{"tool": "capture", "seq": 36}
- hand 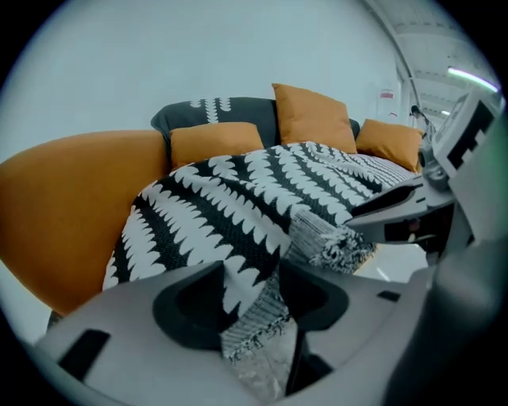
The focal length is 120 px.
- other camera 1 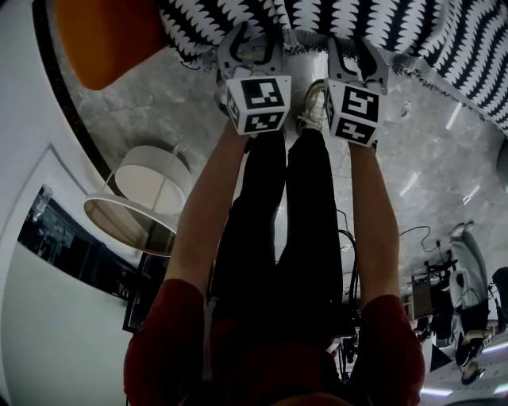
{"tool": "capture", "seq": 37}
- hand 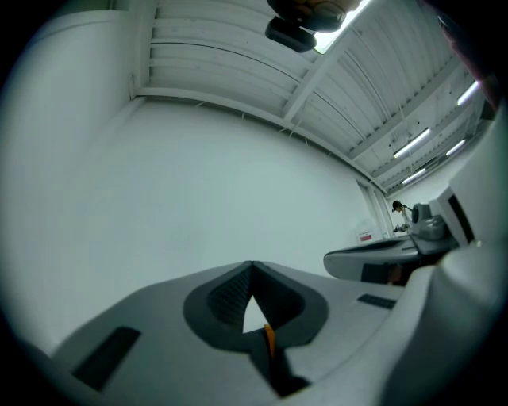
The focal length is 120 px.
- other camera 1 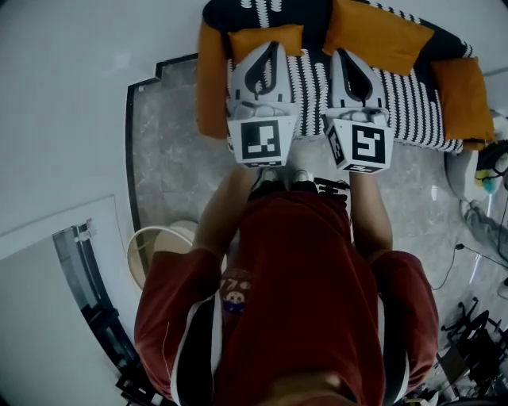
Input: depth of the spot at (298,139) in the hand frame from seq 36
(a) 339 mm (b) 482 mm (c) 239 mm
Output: b
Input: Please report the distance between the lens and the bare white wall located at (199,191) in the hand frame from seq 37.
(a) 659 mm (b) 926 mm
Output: a
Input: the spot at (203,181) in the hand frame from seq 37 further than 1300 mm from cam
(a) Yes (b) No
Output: b
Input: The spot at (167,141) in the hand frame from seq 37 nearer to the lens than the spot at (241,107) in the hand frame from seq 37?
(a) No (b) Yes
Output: b
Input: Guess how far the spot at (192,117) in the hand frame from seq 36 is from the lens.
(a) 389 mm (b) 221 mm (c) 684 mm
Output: a
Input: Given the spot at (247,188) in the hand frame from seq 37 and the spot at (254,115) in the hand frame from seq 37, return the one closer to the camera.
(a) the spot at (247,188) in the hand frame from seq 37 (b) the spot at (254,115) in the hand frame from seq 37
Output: a
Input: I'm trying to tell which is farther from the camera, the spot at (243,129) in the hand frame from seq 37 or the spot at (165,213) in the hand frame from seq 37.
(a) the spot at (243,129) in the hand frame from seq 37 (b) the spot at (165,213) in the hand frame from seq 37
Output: a
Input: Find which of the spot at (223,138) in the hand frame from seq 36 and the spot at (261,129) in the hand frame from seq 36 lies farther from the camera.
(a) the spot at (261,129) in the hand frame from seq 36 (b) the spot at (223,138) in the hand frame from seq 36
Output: a
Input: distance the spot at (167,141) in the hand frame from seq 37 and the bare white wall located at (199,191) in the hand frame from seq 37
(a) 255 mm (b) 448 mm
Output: b
